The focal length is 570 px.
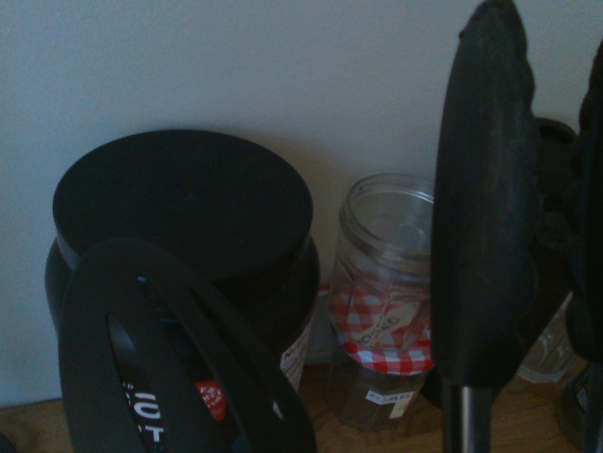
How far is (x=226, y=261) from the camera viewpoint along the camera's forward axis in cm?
23.0

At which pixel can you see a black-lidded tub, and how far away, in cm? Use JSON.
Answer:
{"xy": [184, 203], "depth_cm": 25.3}

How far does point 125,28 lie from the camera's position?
279 mm

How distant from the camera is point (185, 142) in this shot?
0.291m

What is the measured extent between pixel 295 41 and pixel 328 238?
158mm

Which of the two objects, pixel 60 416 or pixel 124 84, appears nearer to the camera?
pixel 124 84

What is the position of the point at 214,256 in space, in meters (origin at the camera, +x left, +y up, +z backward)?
(0.036, -0.014, -0.232)

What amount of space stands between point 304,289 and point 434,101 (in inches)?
6.51

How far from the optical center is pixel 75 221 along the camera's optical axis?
9.20 inches

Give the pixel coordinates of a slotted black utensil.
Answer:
(165, 363)

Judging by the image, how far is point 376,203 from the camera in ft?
1.159

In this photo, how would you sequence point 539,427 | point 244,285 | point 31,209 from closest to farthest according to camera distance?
point 244,285
point 31,209
point 539,427

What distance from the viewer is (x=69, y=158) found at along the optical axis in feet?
1.034

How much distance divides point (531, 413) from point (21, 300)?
0.396 m

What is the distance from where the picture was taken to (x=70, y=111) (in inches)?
11.72

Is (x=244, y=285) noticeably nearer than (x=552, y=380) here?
Yes

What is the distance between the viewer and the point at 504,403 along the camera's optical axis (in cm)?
47.6

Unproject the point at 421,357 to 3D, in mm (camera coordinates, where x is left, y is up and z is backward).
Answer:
(-78, -89, -376)

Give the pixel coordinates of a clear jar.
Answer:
[386,283]

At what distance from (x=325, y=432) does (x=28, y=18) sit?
33.5 centimetres
